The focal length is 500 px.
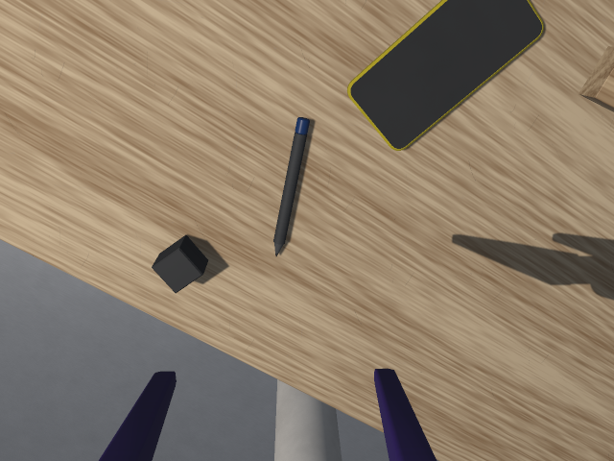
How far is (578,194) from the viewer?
0.434 metres

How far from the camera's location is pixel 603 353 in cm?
49.7

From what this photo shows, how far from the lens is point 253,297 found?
1.516 feet

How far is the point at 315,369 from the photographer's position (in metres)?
0.493

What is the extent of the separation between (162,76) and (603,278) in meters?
0.425

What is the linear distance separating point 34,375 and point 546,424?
4.308 ft

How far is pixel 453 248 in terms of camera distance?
45.0cm

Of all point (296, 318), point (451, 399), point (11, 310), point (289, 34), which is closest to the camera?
point (289, 34)

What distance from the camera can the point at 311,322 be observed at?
1.554 feet

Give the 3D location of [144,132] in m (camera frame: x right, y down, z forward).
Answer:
(-0.130, -0.079, 0.404)

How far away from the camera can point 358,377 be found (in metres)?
0.499

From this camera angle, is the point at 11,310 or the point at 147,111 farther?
the point at 11,310

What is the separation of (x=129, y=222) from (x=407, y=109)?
0.250m

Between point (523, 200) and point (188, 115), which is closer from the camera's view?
point (188, 115)

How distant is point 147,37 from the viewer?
37.8 cm

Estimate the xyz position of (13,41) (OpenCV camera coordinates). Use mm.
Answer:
(-219, -141, 377)

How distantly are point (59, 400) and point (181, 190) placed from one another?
1.244 m
